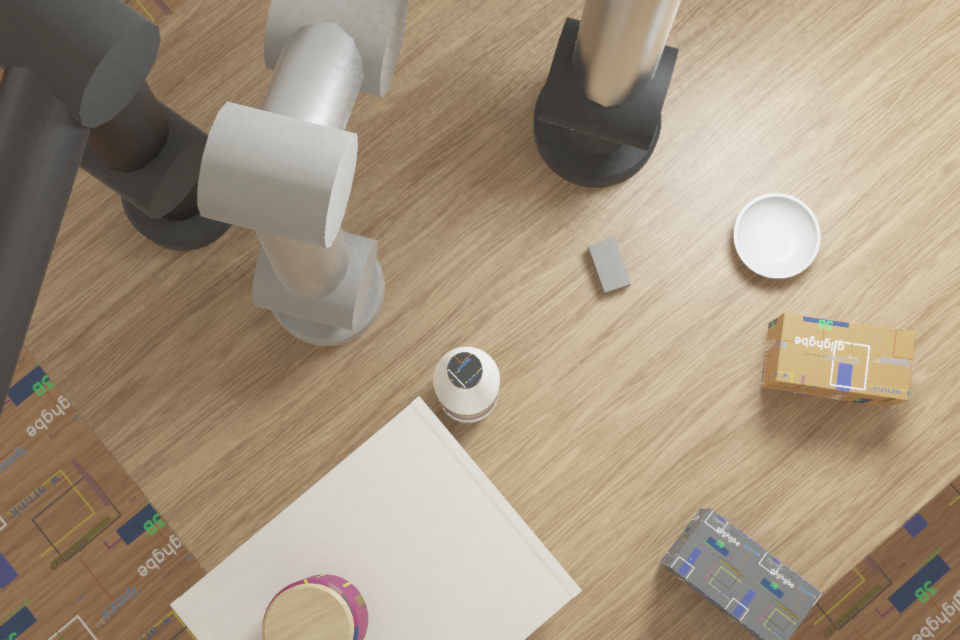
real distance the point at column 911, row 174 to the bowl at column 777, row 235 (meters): 0.15
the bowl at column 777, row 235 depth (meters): 1.44
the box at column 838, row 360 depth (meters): 1.35
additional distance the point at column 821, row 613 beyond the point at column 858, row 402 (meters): 0.66
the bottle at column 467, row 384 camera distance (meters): 1.19
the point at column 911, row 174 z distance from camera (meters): 1.45
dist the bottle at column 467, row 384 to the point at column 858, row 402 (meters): 0.45
